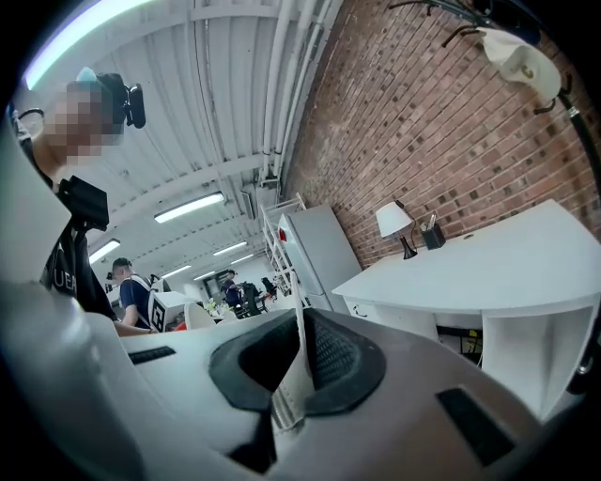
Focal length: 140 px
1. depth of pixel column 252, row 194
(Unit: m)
2.69m
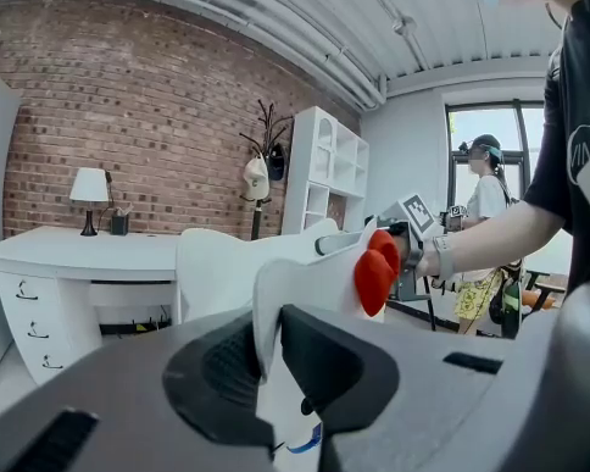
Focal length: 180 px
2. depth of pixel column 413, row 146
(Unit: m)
1.87m
